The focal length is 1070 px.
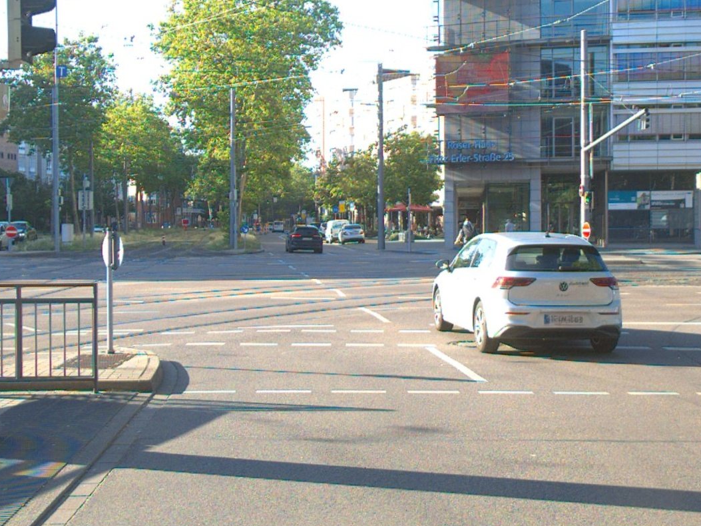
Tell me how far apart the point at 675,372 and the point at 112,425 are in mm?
6230

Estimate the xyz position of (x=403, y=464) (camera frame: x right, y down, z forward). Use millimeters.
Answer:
(346, 1254, 7087)

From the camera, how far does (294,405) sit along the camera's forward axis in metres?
9.36

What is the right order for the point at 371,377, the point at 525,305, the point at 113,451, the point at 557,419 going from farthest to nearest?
the point at 525,305, the point at 371,377, the point at 557,419, the point at 113,451

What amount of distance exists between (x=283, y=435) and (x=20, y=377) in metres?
3.14

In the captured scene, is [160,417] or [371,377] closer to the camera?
[160,417]

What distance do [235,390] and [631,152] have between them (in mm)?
53339

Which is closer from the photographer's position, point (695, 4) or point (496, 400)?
point (496, 400)

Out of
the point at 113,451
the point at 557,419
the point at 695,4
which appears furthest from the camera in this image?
the point at 695,4

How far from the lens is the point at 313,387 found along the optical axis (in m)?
10.3

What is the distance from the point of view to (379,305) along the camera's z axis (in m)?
21.1

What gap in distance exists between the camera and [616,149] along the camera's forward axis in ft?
198

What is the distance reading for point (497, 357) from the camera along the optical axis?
12826 mm

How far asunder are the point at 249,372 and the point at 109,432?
3.35 m

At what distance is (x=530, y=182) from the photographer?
2480 inches

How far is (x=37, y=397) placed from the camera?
9693 mm

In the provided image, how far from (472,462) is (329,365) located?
484cm

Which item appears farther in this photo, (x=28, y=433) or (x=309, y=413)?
(x=309, y=413)

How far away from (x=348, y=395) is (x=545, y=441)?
2576mm

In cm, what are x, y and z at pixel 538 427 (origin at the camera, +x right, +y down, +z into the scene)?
(145, 121, 837)

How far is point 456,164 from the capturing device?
6455 cm

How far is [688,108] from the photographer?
196ft

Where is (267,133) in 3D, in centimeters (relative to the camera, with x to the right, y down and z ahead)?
(-586, -866, 7520)
